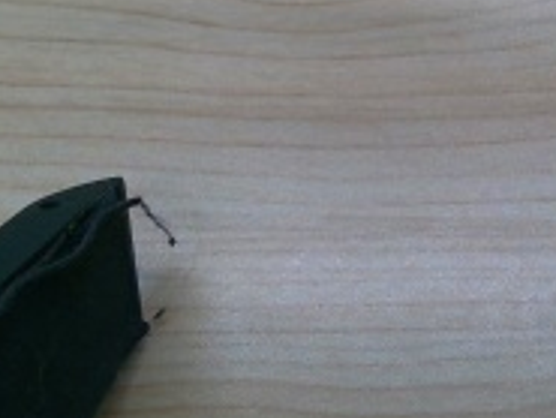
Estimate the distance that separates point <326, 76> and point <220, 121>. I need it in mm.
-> 20mm
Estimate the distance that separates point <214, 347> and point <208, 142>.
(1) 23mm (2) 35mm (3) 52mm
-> (2)
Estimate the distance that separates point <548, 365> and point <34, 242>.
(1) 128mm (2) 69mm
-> (2)
